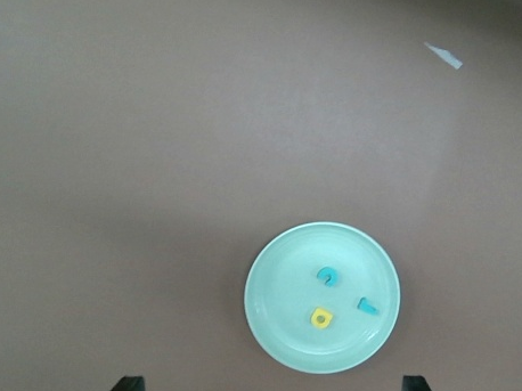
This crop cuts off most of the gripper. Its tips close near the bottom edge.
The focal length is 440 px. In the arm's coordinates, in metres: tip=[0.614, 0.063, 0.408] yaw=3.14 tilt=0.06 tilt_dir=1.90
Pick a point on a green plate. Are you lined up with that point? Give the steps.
Green plate: at (287, 287)
Where the gripper would land: (288, 222)
Error right in the image: about -0.004 m
Error up in the image: about -0.083 m
Image right, in the arm's axes = (cos(yaw), sin(yaw)) = (cos(3.14), sin(3.14)) = (-1.000, 0.002)
Image up, in the arm's axes = (-sin(yaw), cos(yaw)) = (-0.002, -1.000)
Move = error right * image right + error up * image up = -0.004 * (-1.000, 0.002) + (-0.083) * (-0.002, -1.000) = (0.004, 0.083) m
Goal = tip + move = (0.614, 0.063) + (0.004, 0.083) = (0.618, 0.146) m
Length of the move = sqrt(0.004^2 + 0.083^2) = 0.083 m
Lined up (within 0.02 m)? 0.083 >= 0.02, so no
